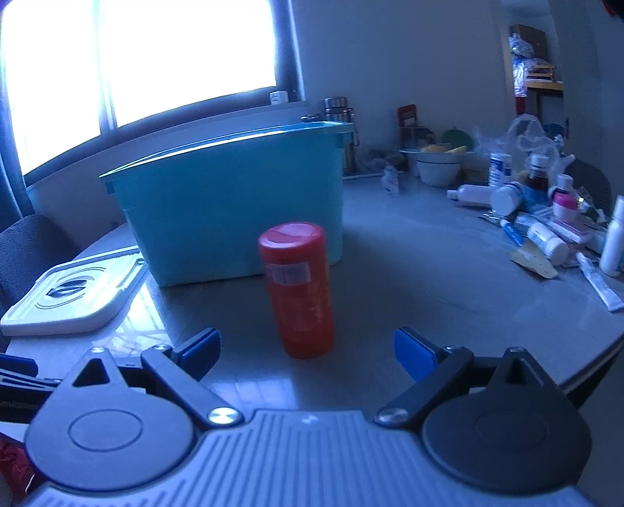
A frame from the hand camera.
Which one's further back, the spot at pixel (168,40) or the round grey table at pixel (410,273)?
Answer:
the spot at pixel (168,40)
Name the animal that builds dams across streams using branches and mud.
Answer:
Beavers build dams across streams using branches and mud.
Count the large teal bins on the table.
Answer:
There is one large teal bin on the table.
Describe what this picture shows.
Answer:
A two-fingered gripper faces a grey table holding a red cylindrical container, a teal bin, a white lid and a cluster of bottles and tubes, with a bright window behind.
